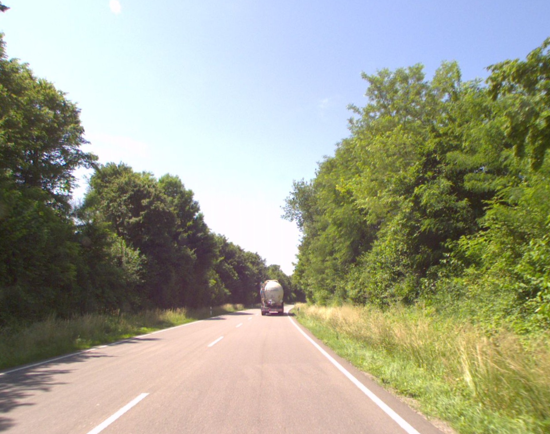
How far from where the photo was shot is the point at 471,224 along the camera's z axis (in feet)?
59.1

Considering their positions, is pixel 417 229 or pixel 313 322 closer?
pixel 417 229

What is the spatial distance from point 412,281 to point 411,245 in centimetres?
152

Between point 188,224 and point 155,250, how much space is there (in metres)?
11.3

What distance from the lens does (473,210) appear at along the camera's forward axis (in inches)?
652

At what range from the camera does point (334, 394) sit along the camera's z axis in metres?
6.68

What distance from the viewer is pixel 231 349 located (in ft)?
44.0

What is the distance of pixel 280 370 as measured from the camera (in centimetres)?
905

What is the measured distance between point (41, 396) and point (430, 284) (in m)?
14.2

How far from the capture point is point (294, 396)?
21.6 feet

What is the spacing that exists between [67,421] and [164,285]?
3773 cm

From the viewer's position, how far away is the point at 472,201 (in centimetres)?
1756

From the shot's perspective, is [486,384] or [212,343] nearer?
[486,384]

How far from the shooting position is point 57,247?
80.9 feet

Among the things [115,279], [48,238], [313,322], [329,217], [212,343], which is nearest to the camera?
[212,343]

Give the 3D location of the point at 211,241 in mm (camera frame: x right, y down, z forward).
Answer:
(-8026, 3166, 53900)

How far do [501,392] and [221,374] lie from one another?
5.28 metres

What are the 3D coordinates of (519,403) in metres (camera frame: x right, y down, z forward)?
(3.00, 2.25, 5.08)

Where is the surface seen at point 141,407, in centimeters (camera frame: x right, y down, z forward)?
(-193, 269, 577)

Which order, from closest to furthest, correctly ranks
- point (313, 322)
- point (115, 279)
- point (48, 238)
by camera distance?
point (48, 238) < point (313, 322) < point (115, 279)

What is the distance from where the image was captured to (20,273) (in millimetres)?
19753

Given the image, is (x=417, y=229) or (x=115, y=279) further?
(x=115, y=279)

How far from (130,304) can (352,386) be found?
100ft
